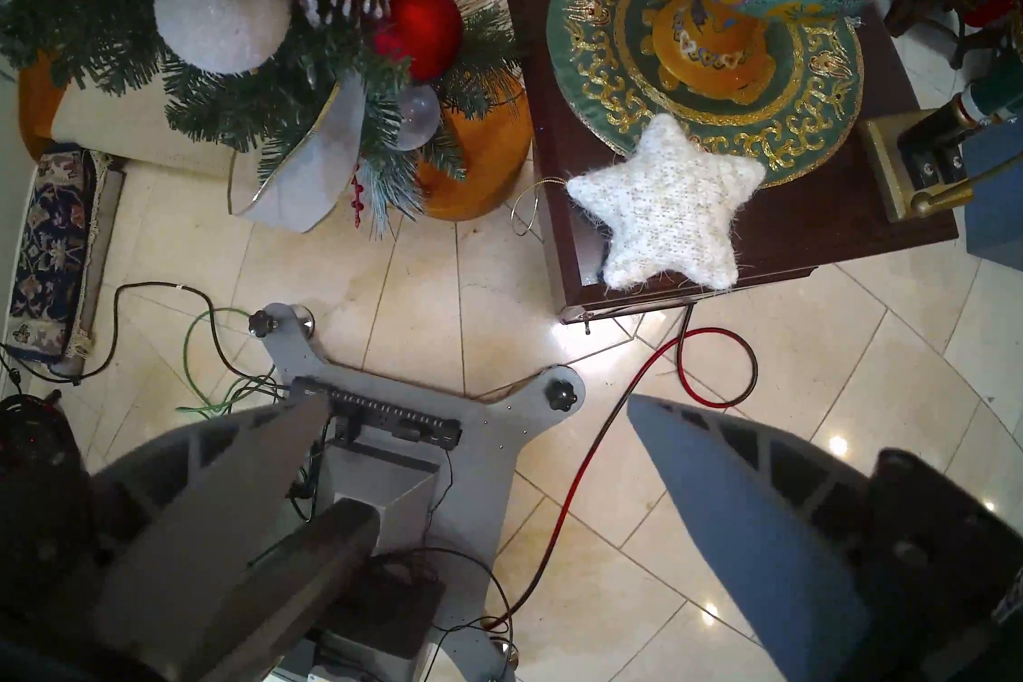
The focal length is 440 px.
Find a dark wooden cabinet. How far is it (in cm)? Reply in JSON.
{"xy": [784, 238], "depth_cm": 29.7}
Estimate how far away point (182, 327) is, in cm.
114.9
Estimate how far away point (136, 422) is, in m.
1.140
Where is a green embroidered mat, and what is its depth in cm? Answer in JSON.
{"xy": [597, 45], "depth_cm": 33.0}
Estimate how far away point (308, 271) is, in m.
1.107
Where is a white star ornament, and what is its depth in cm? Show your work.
Pixel: (667, 204)
Edges: (567, 181), (731, 225)
Span in pixels = sqrt((731 - 567)^2 + (225 - 181)^2) = 170 px
True span ≈ 11.0 cm
Distance = focal length * true span / span in pixels = 440 * 11.0 / 170 = 28.5 cm
